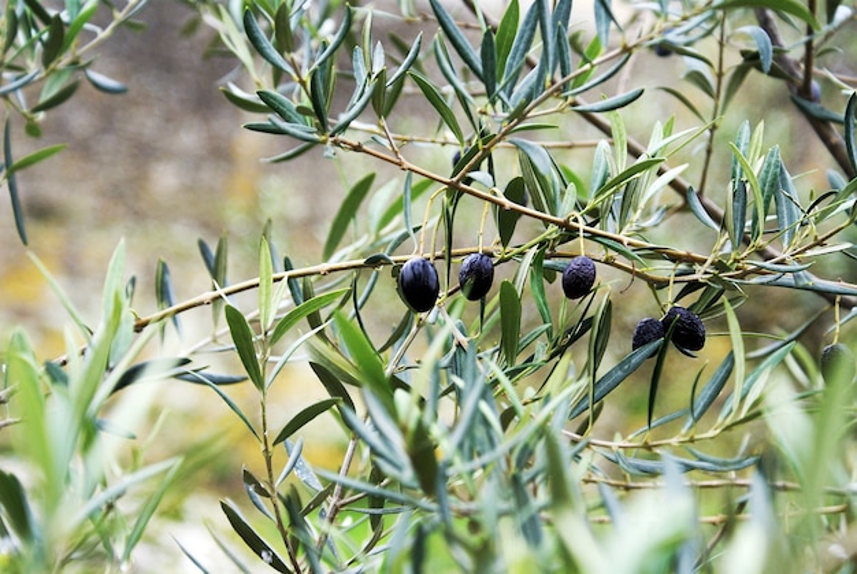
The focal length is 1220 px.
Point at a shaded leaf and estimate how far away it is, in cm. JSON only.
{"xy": [244, 344], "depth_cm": 41.8}
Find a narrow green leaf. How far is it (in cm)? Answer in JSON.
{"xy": [148, 511], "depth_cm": 36.2}
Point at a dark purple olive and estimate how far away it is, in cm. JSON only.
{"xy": [419, 284], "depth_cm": 42.9}
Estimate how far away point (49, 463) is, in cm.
30.1
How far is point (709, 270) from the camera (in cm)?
43.9
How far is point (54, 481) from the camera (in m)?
0.30
